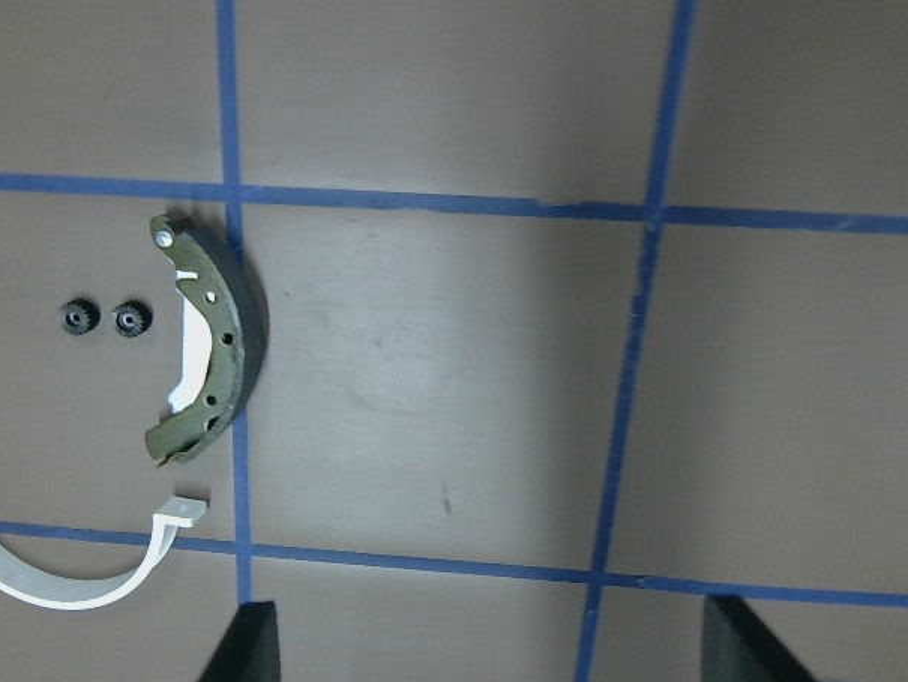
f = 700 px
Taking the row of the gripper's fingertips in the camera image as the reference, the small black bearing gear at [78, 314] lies above it.
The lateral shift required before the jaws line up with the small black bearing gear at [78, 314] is 24.3 centimeters to the left.
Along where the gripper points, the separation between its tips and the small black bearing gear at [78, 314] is 29.7 centimeters.
